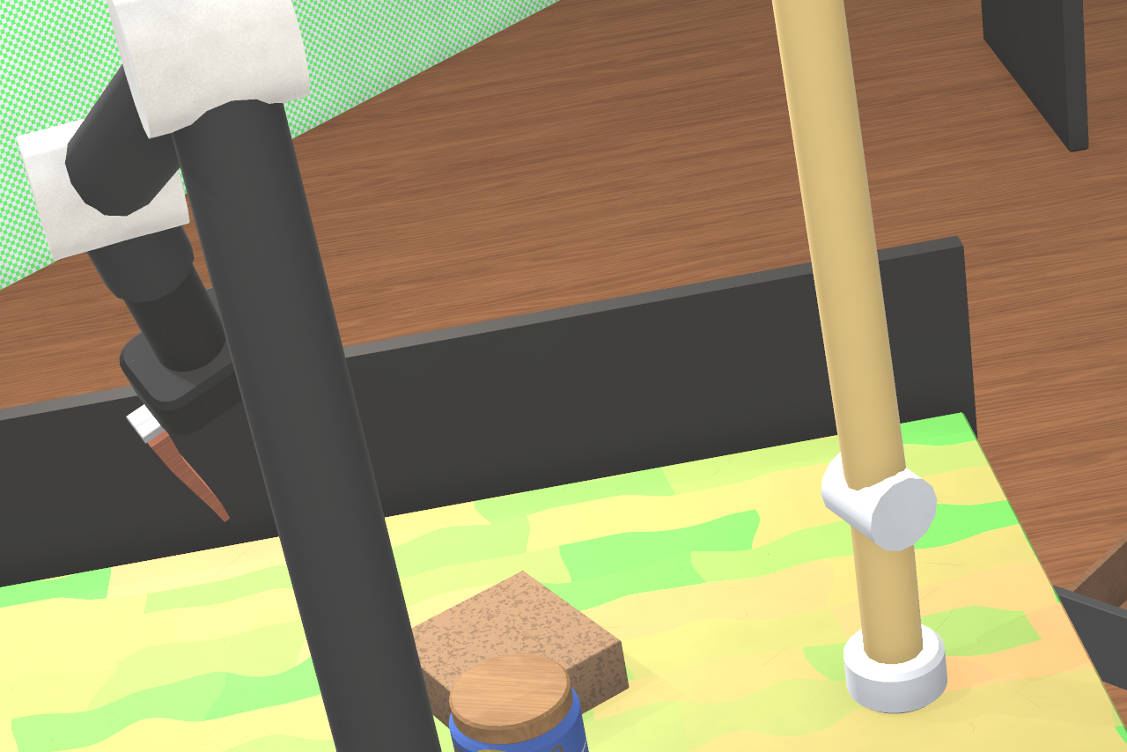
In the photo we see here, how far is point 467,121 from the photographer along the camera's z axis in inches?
168.72

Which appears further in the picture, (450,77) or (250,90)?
(450,77)

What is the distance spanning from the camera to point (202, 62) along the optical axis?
2.959 ft

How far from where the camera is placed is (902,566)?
1.52 m

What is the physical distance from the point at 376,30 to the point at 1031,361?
1766mm

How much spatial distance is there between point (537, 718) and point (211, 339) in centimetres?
34.7

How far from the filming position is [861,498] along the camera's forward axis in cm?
148.7

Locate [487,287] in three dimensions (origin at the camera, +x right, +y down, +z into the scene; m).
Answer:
(-0.125, -0.145, 3.652)

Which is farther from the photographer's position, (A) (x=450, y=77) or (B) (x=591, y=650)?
(A) (x=450, y=77)

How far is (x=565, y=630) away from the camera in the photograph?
1.64 m

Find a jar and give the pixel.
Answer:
[516,707]

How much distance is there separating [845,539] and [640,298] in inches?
10.25

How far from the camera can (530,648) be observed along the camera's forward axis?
1623 millimetres

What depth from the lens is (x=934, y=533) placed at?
1749mm

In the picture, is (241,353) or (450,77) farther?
(450,77)

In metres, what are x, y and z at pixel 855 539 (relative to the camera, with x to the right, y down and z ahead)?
(0.199, 0.112, 1.520)

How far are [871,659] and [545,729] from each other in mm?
287

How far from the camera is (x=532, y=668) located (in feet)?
4.69
